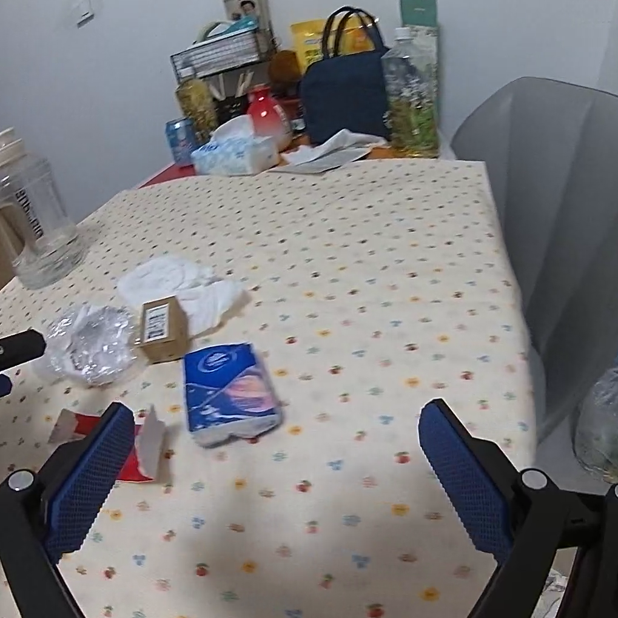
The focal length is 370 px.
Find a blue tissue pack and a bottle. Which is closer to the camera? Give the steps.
Blue tissue pack: at (228, 392), depth ≈ 22.2 cm
Bottle: at (31, 221), depth ≈ 42.1 cm
Depths: 22.2 < 42.1
Answer: blue tissue pack
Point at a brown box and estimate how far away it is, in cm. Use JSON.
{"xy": [162, 328], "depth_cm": 27.8}
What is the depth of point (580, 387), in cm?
38.8
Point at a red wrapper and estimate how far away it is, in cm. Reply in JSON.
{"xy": [145, 466], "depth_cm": 19.1}
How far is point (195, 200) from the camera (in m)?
0.59
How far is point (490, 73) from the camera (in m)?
0.73
